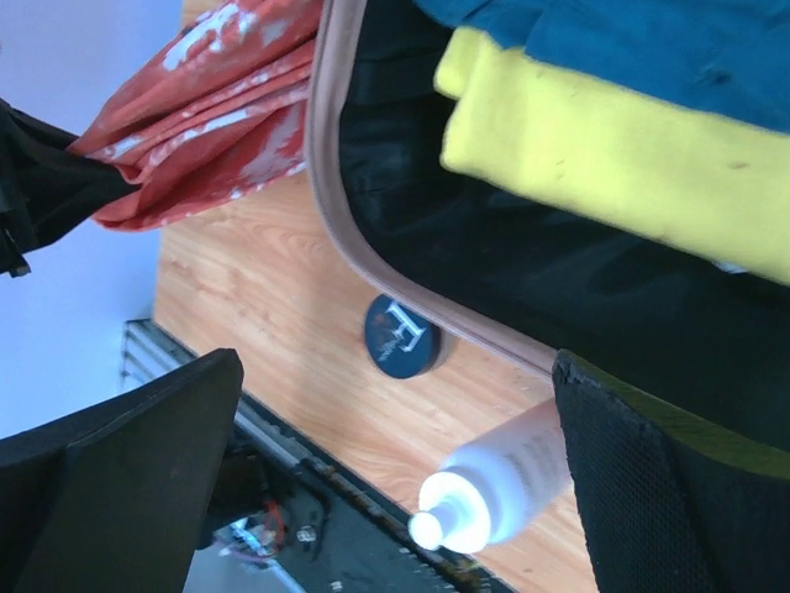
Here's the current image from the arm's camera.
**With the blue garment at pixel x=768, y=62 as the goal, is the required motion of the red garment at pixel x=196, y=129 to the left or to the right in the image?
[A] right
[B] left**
[A]

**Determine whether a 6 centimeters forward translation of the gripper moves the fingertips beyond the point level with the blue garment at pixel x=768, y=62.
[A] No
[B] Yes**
[A]

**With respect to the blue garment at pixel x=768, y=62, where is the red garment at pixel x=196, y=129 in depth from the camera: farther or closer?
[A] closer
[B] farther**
[B]

